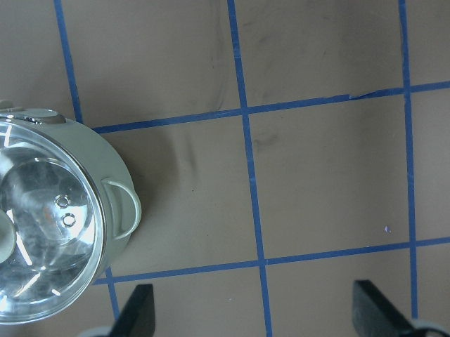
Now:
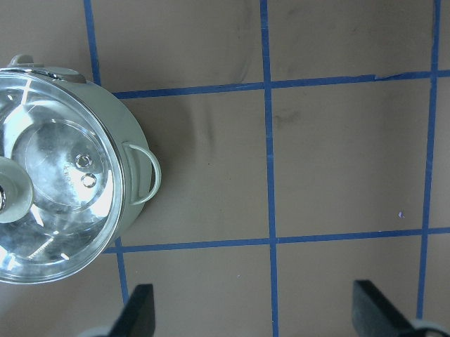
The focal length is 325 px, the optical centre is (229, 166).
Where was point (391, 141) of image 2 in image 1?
[371, 157]
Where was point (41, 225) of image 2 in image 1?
[27, 263]
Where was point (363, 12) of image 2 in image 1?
[332, 35]
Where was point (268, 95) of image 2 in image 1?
[246, 121]
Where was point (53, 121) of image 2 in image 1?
[36, 160]
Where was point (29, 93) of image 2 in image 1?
[10, 138]
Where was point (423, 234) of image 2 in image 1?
[411, 247]
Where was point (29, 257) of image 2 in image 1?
[18, 295]
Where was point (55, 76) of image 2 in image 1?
[33, 120]
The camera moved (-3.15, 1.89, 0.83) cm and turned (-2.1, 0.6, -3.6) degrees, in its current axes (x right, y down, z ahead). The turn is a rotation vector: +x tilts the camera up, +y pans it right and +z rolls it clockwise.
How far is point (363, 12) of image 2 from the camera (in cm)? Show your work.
In image 1: (332, 35)
Lens distortion: small
Corrected for the turn = (332, 35) rotated by (2.1, -0.6, 3.6) degrees = (338, 28)
Shift in x = 338 − 363 = -25 px
Pixels from centre = 338 − 229 = 109 px
Depth = (focal length × move right − pixels from centre × move ahead) ÷ shift = (325 × (-3.15) − 109 × 0.83) ÷ (-25) = (-1023.75 − 90.47) ÷ (-25) = -1114.22 ÷ (-25) = 44.6 cm
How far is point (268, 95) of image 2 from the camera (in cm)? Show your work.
In image 1: (246, 121)
Lens distortion: small
Corrected for the turn = (246, 121) rotated by (2.1, -0.6, 3.6) degrees = (246, 110)
Shift in x = 246 − 268 = -22 px
Pixels from centre = 246 − 229 = 17 px
Depth = (focal length × move right − pixels from centre × move ahead) ÷ shift = (325 × (-3.15) − 17 × 0.83) ÷ (-22) = (-1023.75 − 14.11) ÷ (-22) = -1037.86 ÷ (-22) = 47.2 cm
